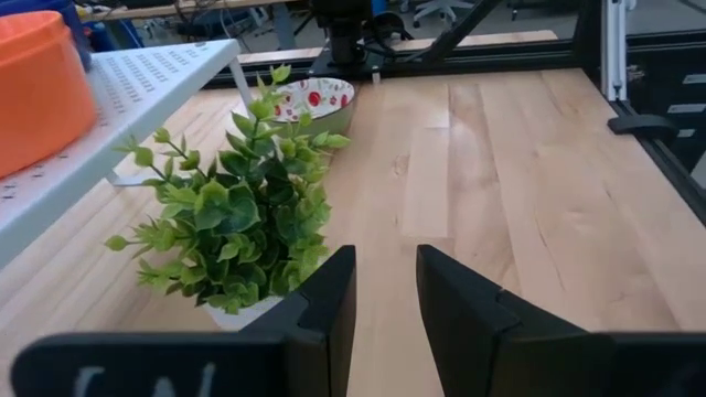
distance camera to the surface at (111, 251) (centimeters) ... 36
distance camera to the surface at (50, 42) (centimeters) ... 16
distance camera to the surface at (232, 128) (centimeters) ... 53
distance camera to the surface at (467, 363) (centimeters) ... 7
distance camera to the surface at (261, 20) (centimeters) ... 321
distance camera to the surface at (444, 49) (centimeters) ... 56
